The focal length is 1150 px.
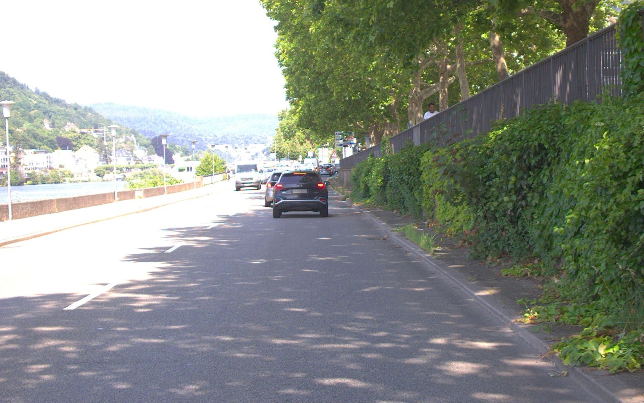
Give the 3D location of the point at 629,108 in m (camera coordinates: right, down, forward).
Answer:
(3.03, -0.86, 11.25)

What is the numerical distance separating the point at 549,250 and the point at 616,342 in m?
5.13

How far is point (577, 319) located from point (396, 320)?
6.83ft

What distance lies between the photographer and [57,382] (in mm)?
8291

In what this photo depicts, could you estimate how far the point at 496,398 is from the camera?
7.62 metres

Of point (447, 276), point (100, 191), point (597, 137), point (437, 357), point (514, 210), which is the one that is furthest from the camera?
point (100, 191)

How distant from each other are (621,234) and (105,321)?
517 centimetres

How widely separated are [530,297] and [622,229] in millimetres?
3532

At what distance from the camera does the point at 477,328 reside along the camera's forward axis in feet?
35.8

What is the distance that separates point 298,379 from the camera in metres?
8.36

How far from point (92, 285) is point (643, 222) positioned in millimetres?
8629

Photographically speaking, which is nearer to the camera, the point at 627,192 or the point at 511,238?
the point at 627,192

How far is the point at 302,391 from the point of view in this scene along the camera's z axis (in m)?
8.00

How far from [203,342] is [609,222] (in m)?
3.63

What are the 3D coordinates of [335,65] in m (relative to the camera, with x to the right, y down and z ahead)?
(0.77, -6.46, 56.89)

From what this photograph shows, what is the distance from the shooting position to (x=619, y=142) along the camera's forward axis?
32.0ft

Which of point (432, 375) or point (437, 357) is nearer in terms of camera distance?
point (432, 375)

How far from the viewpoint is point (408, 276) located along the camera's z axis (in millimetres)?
16370

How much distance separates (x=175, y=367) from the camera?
29.2 ft

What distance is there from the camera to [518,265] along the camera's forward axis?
15.6m

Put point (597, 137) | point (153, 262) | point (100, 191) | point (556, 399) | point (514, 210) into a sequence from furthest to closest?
1. point (100, 191)
2. point (153, 262)
3. point (514, 210)
4. point (597, 137)
5. point (556, 399)

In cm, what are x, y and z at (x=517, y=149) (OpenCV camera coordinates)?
(241, -58, 1404)

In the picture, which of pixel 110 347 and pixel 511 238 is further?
pixel 511 238
